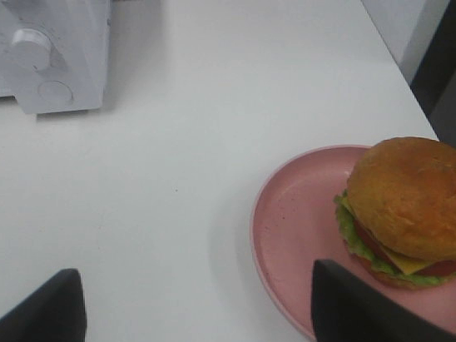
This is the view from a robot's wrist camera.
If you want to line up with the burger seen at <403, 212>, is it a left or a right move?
Right

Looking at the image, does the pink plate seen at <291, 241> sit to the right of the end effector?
Yes

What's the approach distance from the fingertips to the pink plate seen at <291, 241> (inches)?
9.3 in

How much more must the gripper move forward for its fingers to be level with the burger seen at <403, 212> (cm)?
16.9 cm

